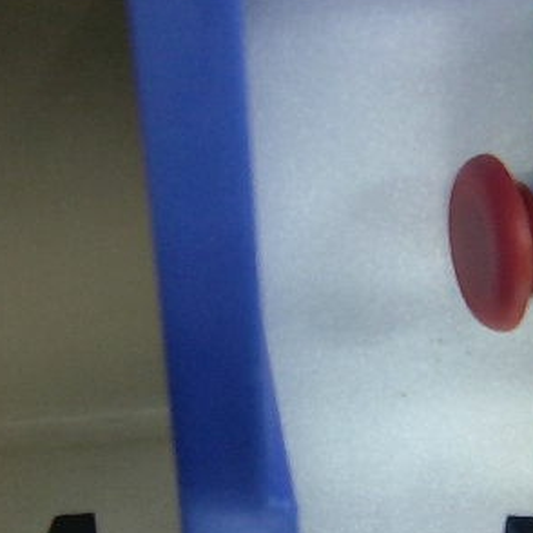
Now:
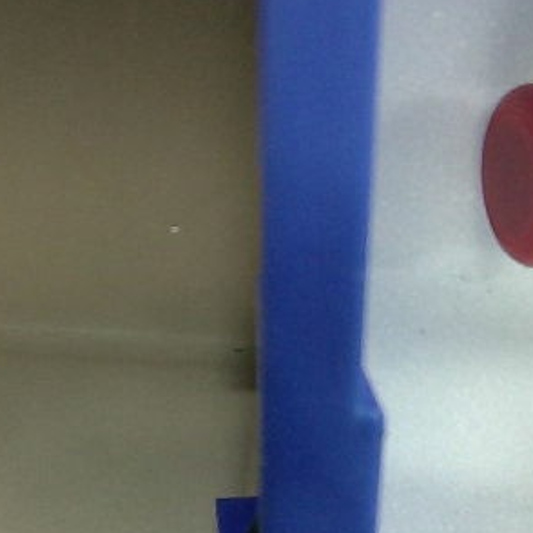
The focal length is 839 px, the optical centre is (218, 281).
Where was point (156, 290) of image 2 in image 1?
hidden
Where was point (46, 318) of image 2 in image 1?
[106, 403]
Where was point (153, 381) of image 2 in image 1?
hidden
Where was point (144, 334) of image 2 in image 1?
hidden
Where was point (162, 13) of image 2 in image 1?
hidden
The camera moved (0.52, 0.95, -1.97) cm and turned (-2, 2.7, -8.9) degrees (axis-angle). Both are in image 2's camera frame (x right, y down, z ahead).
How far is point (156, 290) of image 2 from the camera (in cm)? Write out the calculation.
In image 1: hidden, so can't triangulate
Depth by eye ≈ 26.6 cm
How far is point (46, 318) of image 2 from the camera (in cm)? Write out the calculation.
In image 1: (106, 403)
Lens distortion: small
With the camera's turn undone = (106, 403) rotated by (2, -2.7, 8.9) degrees = (51, 352)
Shift in y = 352 − 318 = 34 px
Pixels from centre = 352 − 281 = 71 px
Depth = (focal length × move down − pixels from centre × move ahead) / shift = (839 × 0.95 − 71 × (-1.97)) / 34 = (797.05 − (-139.87)) / 34 = 936.92 / 34 = 27.6 cm
